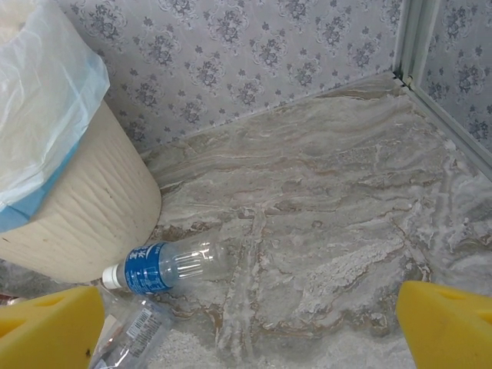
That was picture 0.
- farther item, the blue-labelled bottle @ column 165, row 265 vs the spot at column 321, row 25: spot at column 321, row 25
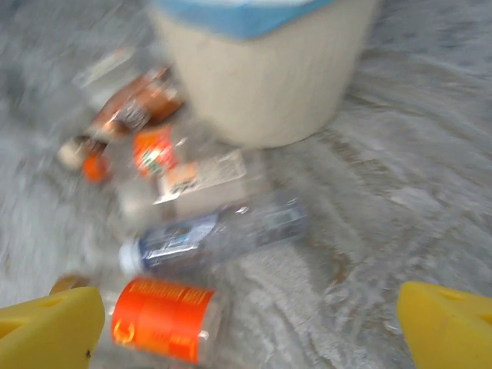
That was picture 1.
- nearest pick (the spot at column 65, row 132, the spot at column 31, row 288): spot at column 31, row 288
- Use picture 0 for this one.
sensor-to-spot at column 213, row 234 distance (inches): 17.1
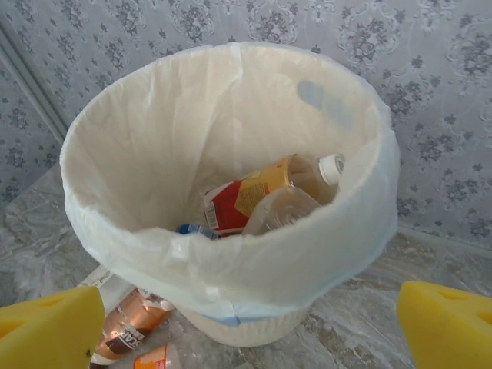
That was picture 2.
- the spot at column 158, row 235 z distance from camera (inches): 6.6
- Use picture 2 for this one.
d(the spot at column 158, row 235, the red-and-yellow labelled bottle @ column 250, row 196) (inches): 7.2
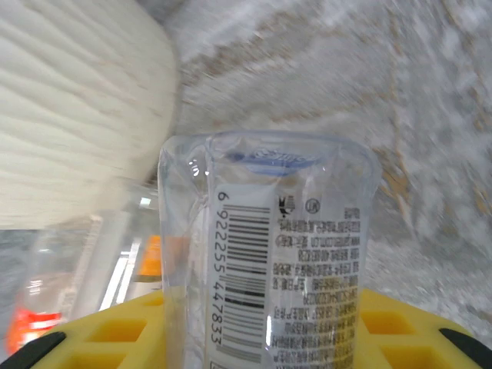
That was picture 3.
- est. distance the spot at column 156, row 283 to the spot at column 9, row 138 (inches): 4.3
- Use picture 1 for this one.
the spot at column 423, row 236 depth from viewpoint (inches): 12.5
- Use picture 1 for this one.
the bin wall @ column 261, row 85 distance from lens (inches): 11.0
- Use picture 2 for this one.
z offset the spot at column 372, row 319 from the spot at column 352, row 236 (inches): 8.9
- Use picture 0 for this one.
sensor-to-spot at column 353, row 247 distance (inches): 14.9
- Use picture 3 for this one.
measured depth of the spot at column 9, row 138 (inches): 6.0
